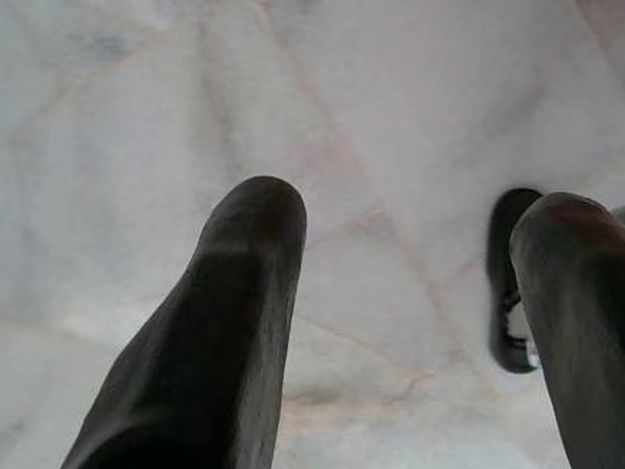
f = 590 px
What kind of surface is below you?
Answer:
It is a pale grey, marble-like surface with pinkish-brown veins.
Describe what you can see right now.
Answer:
Two dark gripper fingers reach over a pale, veined stone-like surface, with a black, elongated, shoe-like object partly hidden behind the right finger.
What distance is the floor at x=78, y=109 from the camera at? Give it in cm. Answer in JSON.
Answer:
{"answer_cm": 70.3}
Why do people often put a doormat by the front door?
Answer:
It lets people wipe dirt and water off their shoes before coming inside.
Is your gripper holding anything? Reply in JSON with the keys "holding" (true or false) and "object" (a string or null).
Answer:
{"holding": false, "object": null}
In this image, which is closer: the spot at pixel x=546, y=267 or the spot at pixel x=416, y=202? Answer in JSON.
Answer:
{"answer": "spot at pixel x=546, y=267"}
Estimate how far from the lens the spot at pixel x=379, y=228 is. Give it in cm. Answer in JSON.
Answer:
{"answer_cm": 64.1}
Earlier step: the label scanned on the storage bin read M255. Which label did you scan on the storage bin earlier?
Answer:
M255
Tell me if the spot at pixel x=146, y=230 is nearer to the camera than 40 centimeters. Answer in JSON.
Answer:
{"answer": false}
